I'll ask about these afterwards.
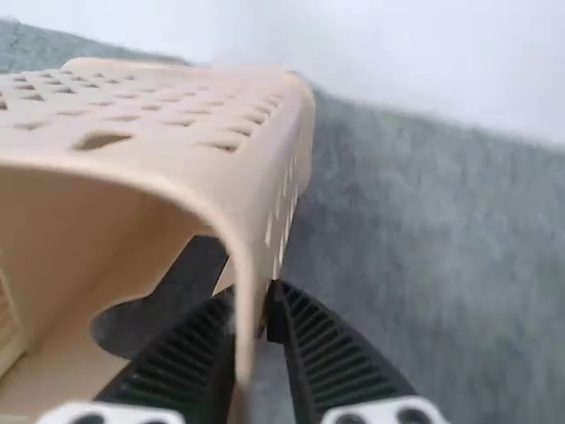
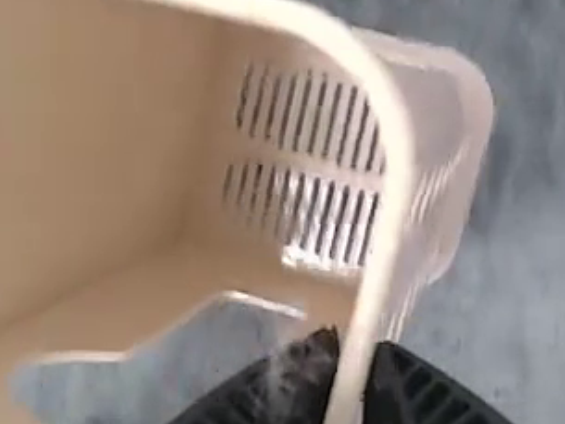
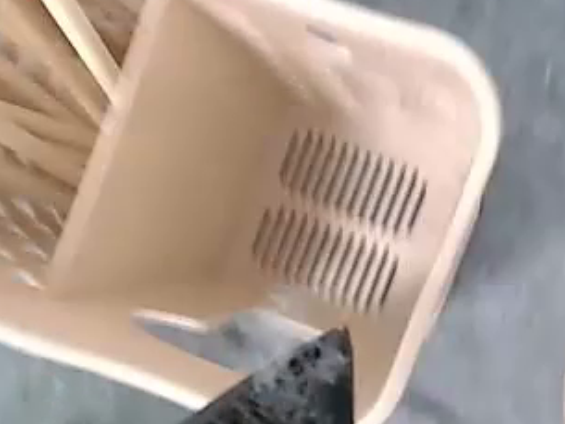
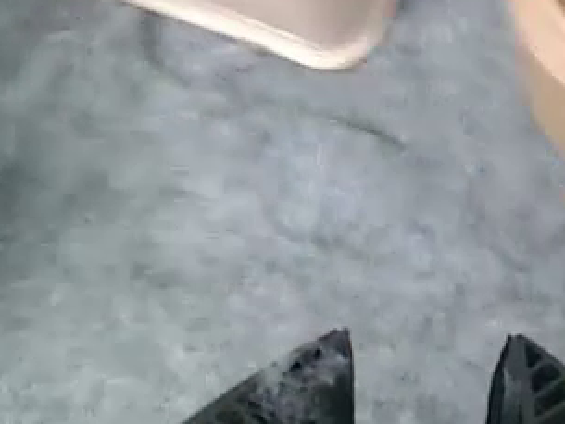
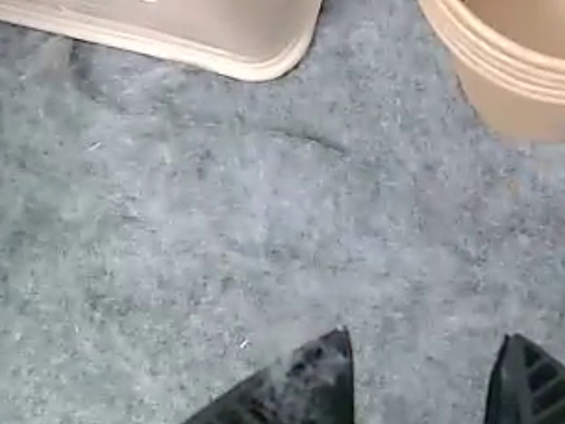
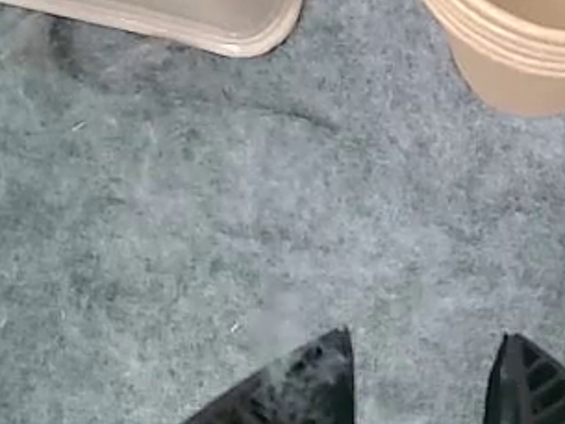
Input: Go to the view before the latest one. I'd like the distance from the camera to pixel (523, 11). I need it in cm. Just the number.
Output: 25.6
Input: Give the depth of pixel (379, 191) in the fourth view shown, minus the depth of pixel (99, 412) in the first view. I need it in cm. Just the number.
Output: 19.1
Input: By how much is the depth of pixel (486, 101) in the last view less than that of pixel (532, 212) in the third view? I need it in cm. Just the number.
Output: 5.1
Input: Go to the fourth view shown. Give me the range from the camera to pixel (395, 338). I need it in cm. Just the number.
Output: 25.6
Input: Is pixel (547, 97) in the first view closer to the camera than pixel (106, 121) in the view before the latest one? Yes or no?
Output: yes
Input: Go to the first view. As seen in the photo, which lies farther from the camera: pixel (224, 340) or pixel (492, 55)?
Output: pixel (492, 55)
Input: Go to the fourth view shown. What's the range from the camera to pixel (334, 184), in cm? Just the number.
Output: 26.6
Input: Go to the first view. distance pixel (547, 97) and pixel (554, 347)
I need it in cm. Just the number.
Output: 13.5
